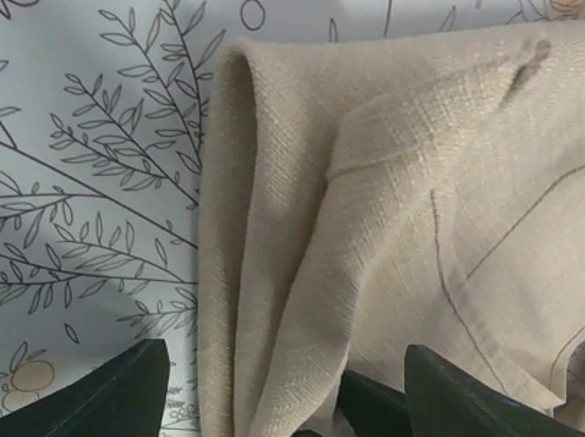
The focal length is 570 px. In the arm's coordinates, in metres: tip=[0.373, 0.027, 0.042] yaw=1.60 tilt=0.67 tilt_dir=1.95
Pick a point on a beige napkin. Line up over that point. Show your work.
Beige napkin: pixel (462, 193)
Where the gripper would land: (283, 354)
Gap right in the image ≈ 0.075 m
Gap up in the image ≈ 0.020 m
Image right, in the arm's axes = (cos(yaw), sin(yaw)) = (cos(1.60), sin(1.60)) = (-0.029, 1.000)
Image up, in the arm's axes = (-sin(yaw), cos(yaw)) = (-1.000, -0.029)
Move = gap right * image right + gap up * image up = 0.075 * (-0.029, 1.000) + 0.020 * (-1.000, -0.029) = (-0.022, 0.074) m
New position = tip + move = (0.373, 0.027) + (-0.022, 0.074) = (0.351, 0.101) m
Length of the move = sqrt((-0.022)^2 + 0.074^2) = 0.077 m
Lined up to begin with (within 0.02 m)? 0.077 >= 0.02, so no
